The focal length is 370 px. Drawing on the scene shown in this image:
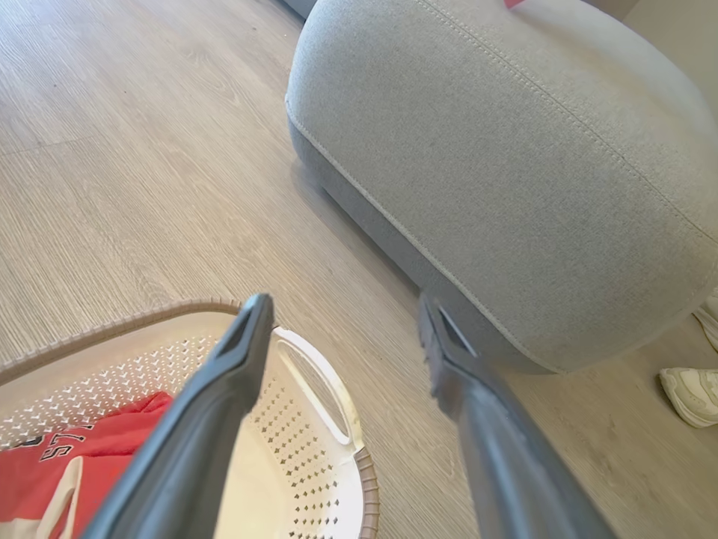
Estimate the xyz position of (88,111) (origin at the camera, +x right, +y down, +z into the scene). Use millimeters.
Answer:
(-418, -244, 547)

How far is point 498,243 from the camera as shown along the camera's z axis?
0.419 m

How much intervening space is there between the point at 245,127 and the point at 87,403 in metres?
0.533

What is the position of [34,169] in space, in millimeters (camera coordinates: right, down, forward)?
(-426, -131, 462)

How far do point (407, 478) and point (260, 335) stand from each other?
417mm

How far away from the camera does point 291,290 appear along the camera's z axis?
0.518m

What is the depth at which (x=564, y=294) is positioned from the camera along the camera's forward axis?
1.302 feet

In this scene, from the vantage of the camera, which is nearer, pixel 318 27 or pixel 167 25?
pixel 318 27

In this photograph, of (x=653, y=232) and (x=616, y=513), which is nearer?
(x=653, y=232)

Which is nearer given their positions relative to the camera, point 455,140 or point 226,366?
point 226,366

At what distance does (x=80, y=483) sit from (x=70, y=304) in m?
0.219

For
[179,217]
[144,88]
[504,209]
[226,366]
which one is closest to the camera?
[226,366]

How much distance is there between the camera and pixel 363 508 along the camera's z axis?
25.8 cm

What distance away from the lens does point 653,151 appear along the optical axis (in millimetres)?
332

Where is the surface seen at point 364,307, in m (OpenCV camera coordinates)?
(0.008, 0.056, 0.552)

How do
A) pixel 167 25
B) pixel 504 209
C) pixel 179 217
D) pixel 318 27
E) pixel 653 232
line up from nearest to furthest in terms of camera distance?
1. pixel 653 232
2. pixel 504 209
3. pixel 318 27
4. pixel 179 217
5. pixel 167 25

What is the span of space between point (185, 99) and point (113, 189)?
0.831ft

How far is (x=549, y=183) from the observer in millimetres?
364

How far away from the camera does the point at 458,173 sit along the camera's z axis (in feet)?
1.354

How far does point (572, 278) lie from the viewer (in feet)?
1.263

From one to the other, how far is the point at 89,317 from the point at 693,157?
2.100 ft

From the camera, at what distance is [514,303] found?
1.442 feet

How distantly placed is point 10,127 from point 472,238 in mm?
636
